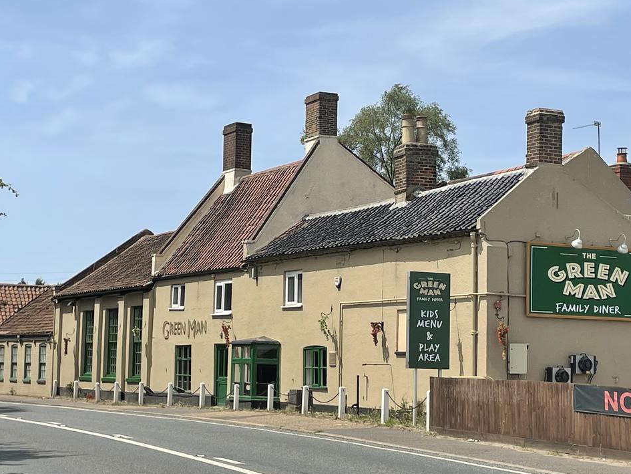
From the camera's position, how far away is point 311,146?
36.7m

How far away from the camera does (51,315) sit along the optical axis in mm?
51056

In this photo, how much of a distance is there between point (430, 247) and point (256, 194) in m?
12.8

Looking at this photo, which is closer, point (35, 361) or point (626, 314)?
point (626, 314)

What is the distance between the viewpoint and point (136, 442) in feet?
63.7

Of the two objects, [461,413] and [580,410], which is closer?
[580,410]

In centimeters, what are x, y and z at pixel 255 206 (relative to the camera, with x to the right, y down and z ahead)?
(-220, -112, 3739)

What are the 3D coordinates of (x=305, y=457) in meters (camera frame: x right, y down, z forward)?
(-0.17, 3.66, 17.02)

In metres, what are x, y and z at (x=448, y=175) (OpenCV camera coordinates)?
(7.05, -3.26, 54.00)

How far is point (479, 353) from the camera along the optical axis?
24998mm

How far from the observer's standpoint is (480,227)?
82.0 ft

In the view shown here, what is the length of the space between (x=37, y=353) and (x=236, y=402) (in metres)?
20.4

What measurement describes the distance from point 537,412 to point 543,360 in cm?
591

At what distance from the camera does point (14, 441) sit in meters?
19.9

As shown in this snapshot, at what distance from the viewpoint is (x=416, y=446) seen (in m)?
19.9

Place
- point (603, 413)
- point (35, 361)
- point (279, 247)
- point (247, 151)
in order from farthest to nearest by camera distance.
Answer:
point (35, 361)
point (247, 151)
point (279, 247)
point (603, 413)

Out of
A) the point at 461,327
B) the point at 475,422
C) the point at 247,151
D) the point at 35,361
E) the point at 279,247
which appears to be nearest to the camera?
the point at 475,422

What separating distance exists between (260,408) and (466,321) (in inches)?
382

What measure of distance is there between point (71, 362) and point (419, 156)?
22.0 m

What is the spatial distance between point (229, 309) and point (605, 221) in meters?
14.1

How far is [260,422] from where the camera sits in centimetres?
2651

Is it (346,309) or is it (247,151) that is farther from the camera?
(247,151)

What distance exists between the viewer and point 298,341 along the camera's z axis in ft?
105
